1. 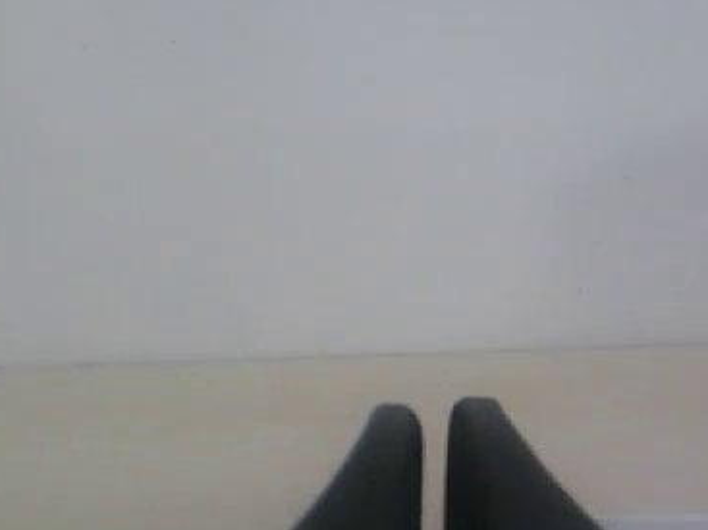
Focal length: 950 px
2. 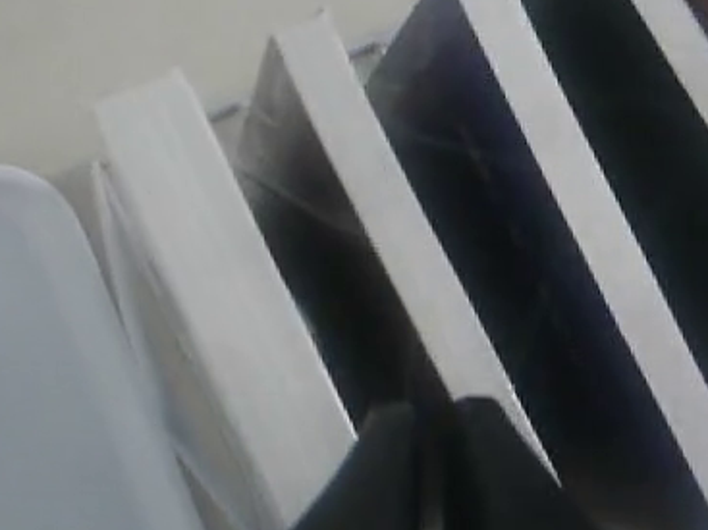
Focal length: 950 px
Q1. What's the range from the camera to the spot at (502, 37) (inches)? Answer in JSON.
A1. {"estimate_in": 7.1}

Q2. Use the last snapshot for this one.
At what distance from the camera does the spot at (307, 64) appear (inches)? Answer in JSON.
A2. {"estimate_in": 7.0}

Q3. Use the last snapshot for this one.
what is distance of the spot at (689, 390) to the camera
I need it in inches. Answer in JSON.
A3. {"estimate_in": 6.8}

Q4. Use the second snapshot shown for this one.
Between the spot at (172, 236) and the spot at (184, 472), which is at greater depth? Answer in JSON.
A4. {"estimate": "spot at (184, 472)"}

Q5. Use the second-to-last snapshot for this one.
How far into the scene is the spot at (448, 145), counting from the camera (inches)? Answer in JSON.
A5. {"estimate_in": 25.7}

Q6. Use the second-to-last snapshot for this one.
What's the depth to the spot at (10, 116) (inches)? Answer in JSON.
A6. {"estimate_in": 25.7}

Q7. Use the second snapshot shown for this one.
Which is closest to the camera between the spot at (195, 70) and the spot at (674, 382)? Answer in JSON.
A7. {"estimate": "spot at (674, 382)"}

